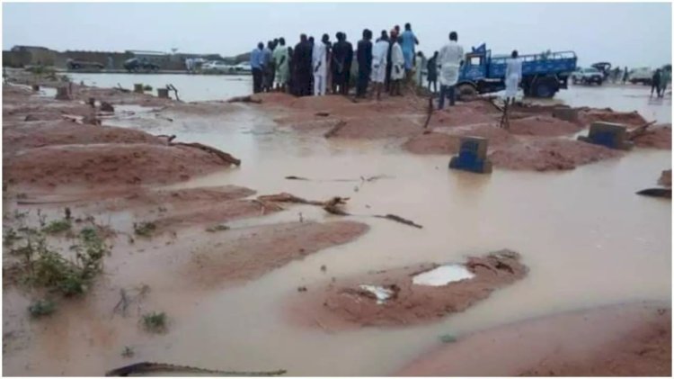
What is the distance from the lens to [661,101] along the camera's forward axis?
24453mm

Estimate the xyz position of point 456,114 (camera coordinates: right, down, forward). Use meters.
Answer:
(2.39, -1.50, 13.06)

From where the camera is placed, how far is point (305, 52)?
16.2 m

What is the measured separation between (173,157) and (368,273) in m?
3.77

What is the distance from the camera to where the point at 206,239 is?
4727 mm

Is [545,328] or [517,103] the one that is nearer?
[545,328]

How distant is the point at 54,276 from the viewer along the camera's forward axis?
3.73 m

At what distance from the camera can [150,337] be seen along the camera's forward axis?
10.6ft

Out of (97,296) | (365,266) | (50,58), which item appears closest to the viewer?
(97,296)

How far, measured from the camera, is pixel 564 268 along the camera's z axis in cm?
448

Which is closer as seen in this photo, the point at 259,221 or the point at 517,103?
the point at 259,221

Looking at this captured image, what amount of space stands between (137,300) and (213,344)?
694 mm

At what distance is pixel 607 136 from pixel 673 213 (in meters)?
4.76

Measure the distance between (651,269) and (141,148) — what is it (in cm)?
520

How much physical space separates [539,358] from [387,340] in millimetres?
738

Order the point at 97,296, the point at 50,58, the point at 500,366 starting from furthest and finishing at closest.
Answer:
the point at 50,58, the point at 97,296, the point at 500,366

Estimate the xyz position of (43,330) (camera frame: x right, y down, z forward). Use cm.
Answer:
(-146, 70, 325)

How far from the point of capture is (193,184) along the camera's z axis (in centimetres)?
670

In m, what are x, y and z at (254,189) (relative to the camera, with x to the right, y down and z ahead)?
(-0.82, 0.00, 6.53)

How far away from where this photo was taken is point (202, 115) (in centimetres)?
1393

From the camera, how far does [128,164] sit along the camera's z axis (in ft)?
22.2

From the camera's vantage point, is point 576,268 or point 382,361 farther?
point 576,268

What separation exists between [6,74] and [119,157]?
2448cm
